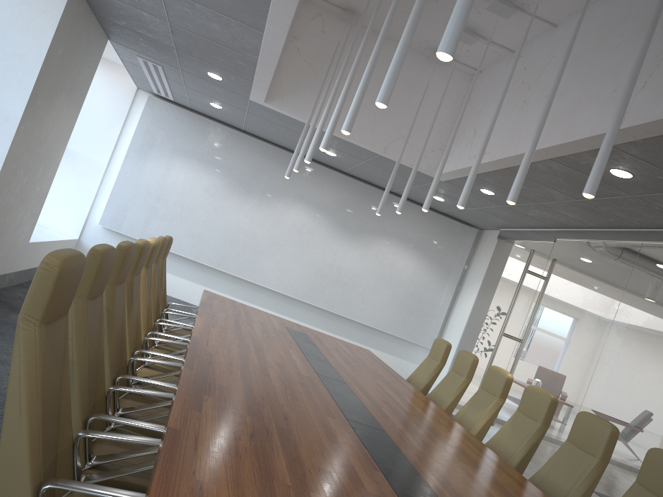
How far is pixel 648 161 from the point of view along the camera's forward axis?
17.7 feet

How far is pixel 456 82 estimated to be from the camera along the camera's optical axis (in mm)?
9105

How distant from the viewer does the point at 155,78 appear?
982 centimetres

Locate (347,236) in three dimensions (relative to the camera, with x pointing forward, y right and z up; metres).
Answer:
(11.96, 0.30, 0.23)

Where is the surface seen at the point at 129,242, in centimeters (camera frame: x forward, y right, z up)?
(391, -125, 4)

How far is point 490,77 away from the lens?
8363 mm

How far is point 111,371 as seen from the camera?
3707mm

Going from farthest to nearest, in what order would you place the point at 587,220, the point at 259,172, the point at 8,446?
the point at 259,172 > the point at 587,220 > the point at 8,446

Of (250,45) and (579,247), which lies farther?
(579,247)

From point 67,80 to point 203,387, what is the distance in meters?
5.54

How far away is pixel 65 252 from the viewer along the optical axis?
231 centimetres

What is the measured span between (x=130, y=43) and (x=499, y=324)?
6.90m

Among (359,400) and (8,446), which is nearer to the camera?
(8,446)

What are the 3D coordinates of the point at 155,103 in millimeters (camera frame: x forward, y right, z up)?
(11282, -3116, 2573)

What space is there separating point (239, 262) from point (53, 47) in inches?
223

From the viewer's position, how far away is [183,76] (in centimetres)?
900

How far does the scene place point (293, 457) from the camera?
2.69m

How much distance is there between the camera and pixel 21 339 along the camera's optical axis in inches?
85.5

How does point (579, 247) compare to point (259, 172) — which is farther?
point (259, 172)

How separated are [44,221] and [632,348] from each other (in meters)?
9.46

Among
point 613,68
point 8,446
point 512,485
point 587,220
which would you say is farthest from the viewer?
point 587,220

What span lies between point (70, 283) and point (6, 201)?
17.4ft

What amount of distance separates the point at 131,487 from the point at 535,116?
528 cm
